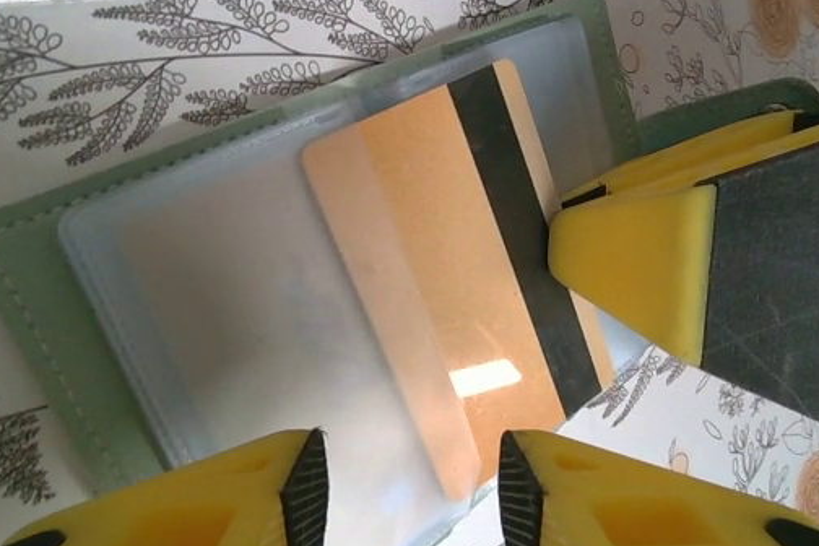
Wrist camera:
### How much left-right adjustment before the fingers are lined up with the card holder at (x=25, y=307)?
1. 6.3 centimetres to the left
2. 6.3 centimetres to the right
1.

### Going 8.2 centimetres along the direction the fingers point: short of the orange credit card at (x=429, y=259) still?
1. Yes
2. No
2.

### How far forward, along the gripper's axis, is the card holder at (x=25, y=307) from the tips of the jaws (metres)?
0.017 metres

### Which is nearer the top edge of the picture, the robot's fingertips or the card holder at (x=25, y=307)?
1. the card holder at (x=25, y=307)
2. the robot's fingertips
1.

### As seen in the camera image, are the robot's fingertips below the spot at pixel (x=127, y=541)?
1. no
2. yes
1.

